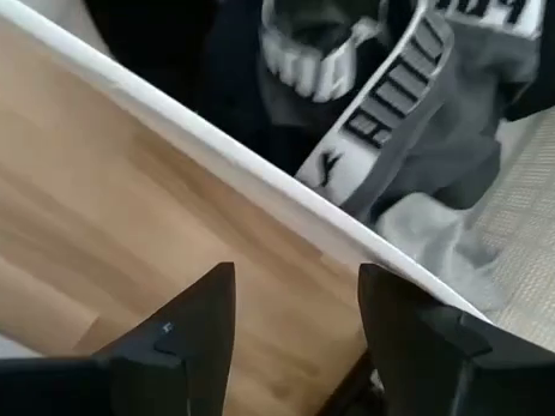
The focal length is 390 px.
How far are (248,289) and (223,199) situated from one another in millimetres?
75

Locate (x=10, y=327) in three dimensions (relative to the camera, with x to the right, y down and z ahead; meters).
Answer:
(-0.189, 0.085, 0.267)

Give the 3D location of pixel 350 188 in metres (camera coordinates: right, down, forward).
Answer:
(0.036, -0.010, 0.195)

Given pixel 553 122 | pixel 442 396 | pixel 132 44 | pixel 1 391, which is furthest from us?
pixel 553 122

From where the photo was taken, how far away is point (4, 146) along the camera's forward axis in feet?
0.82

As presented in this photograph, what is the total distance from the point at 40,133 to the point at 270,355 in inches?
9.43

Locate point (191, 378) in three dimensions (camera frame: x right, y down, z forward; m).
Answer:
(-0.013, 0.026, 0.059)

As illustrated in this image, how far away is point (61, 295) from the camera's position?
27.3cm

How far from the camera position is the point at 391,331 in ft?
0.28

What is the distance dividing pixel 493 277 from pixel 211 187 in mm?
206

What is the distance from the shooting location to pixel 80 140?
0.26 meters

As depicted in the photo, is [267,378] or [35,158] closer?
[35,158]

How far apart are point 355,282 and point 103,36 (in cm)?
26.2

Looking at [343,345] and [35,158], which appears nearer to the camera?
[35,158]

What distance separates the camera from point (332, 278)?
32.5 cm

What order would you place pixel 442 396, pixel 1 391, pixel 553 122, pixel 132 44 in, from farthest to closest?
pixel 553 122 → pixel 132 44 → pixel 442 396 → pixel 1 391

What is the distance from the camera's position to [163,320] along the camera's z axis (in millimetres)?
69

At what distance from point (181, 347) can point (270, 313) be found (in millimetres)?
264

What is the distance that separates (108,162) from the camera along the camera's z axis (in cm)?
26.9

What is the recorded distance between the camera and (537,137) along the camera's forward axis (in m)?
0.30

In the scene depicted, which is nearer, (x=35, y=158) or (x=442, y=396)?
(x=442, y=396)

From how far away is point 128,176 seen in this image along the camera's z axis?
27.4 cm

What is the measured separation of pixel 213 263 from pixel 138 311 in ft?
0.22
